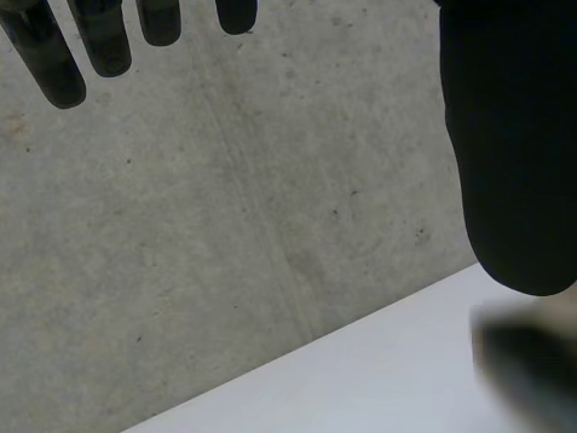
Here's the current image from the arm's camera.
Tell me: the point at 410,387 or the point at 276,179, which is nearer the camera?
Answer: The point at 410,387 is closer.
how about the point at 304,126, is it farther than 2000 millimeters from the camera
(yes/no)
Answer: No
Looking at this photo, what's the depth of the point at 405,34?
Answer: Depth: 700 millimeters.
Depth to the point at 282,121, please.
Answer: The depth is 651 millimeters.
